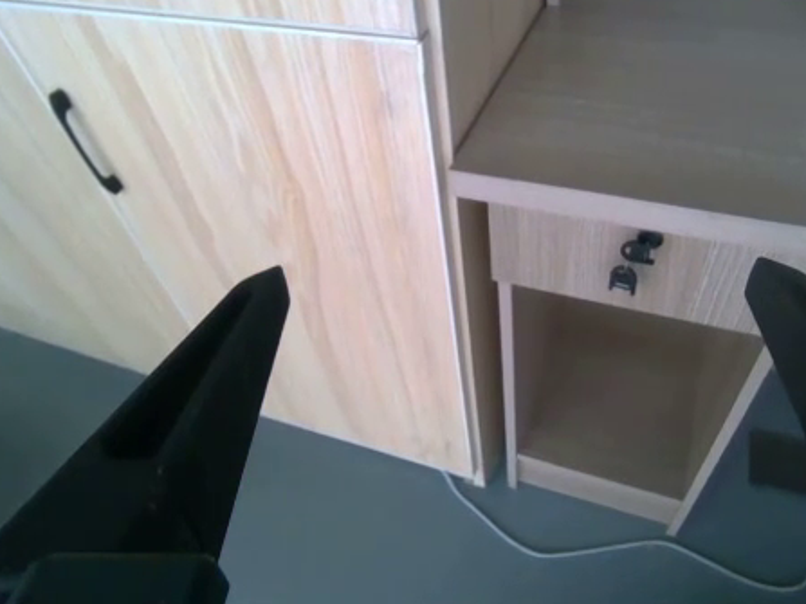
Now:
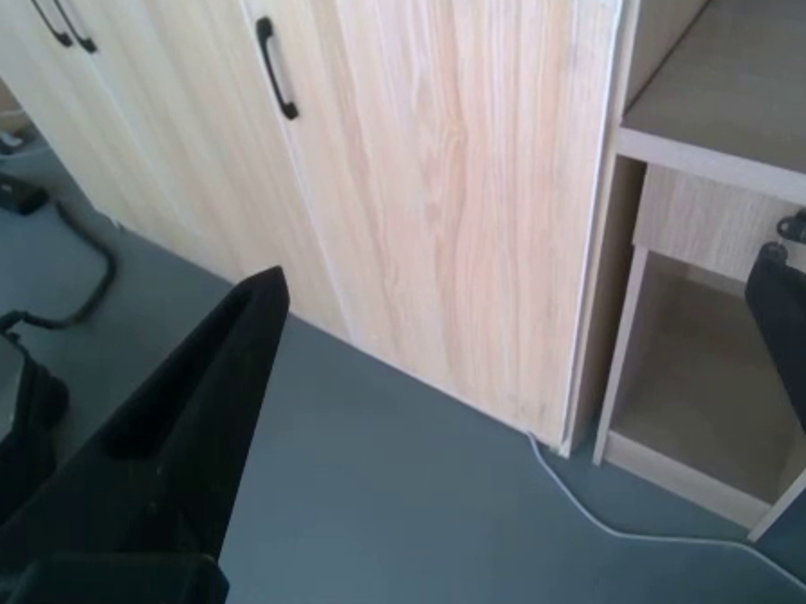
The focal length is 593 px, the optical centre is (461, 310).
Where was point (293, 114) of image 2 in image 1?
[116, 187]
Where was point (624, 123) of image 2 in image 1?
[454, 165]
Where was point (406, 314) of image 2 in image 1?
[289, 373]
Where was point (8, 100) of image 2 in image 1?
out of view
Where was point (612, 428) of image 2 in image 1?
[519, 452]
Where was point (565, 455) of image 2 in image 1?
[480, 484]
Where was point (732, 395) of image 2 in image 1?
[630, 397]
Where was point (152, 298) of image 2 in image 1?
[14, 392]
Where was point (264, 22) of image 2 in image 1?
[58, 95]
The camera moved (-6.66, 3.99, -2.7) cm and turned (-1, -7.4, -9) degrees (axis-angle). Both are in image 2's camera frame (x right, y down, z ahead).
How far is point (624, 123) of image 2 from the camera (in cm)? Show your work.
Same point in image 1: (454, 165)
Lens distortion: small
Corrected for the turn = (454, 165) rotated by (1, 7.4, 9) degrees = (555, 159)
Shift in x = 555 - 624 = -69 px
Pixels from centre = 555 - 461 = 94 px
Depth = (focal length * move right - pixels from centre * move ahead) / shift = (593 * (-6.66) - 94 * (-2.7)) / (-69) = (-3949.38 - (-253.8)) / (-69) = -3695.58 / (-69) = 53.6 cm
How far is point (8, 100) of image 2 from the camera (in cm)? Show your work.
Same point in image 1: out of view, so can't triangulate
Estimated depth ≈ 169.8 cm
